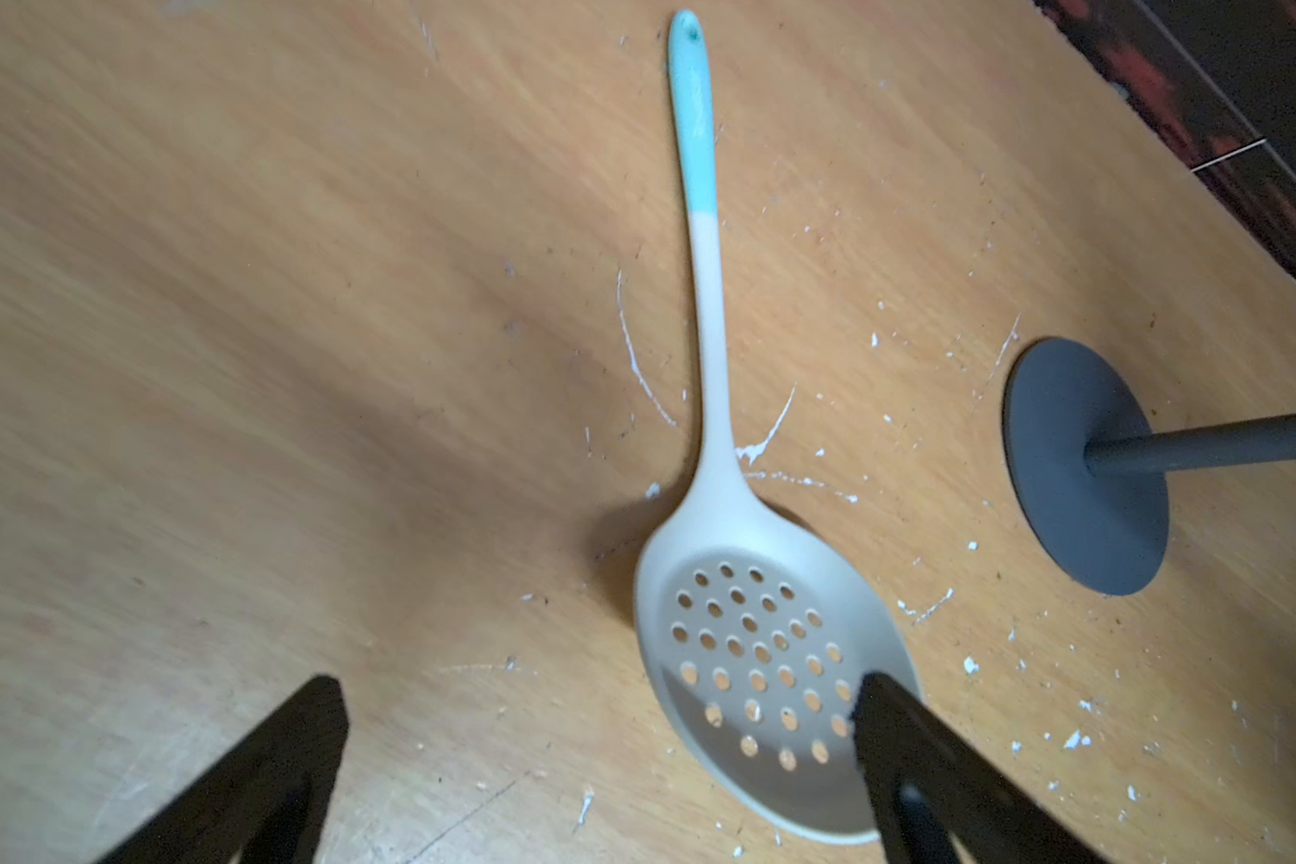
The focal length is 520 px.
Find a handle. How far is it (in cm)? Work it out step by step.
Pixel: (686, 35)
Endpoints: (680, 12), (719, 480)
Size in the image = sqrt((719 - 680)^2 + (480 - 12)^2) = 470 px
Real size: about 21.2 cm
Distance from the camera = focal length * real size / size in the image = 520 * 21.2 / 470 = 23.5 cm
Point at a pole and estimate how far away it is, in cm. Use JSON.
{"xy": [1127, 453], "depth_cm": 28.5}
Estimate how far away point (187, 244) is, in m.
0.169
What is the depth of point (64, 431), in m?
0.149
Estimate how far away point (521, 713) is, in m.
0.174
